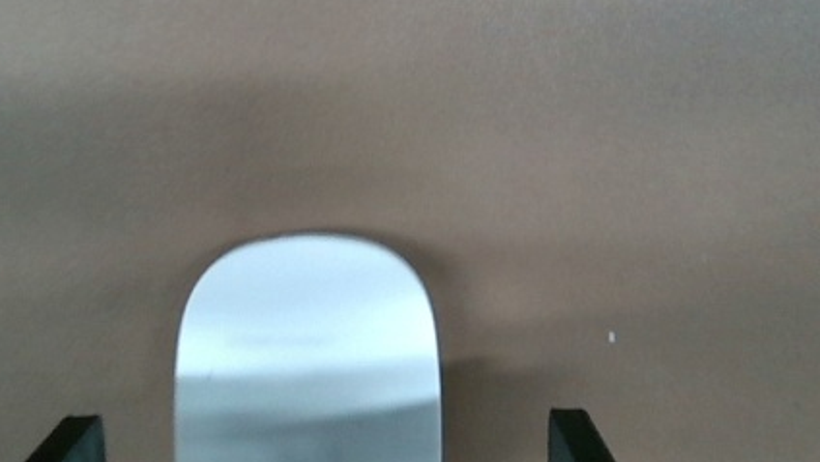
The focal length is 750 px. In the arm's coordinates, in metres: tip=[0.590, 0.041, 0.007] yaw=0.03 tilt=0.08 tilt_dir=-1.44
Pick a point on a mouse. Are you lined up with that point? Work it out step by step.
Mouse: pixel (308, 418)
Going straight down, the gripper lands at: (330, 426)
Gap right in the image ≈ -0.004 m
Gap up in the image ≈ 0.004 m
Image right, in the arm's axes = (cos(yaw), sin(yaw)) = (cos(0.03), sin(0.03)) = (1.000, 0.030)
Image up, in the arm's axes = (-sin(yaw), cos(yaw)) = (-0.030, 1.000)
Move = gap right × image right + gap up × image up = -0.004 × (1.000, 0.030) + 0.004 × (-0.030, 1.000) = (-0.004, 0.004) m
Target = tip + move = (0.590, 0.041) + (-0.004, 0.004) = (0.586, 0.045) m
Length of the move = √((-0.004)² + 0.004²) = 0.006 m
Lined up (within 0.02 m)? 0.006 < 0.02, so yes
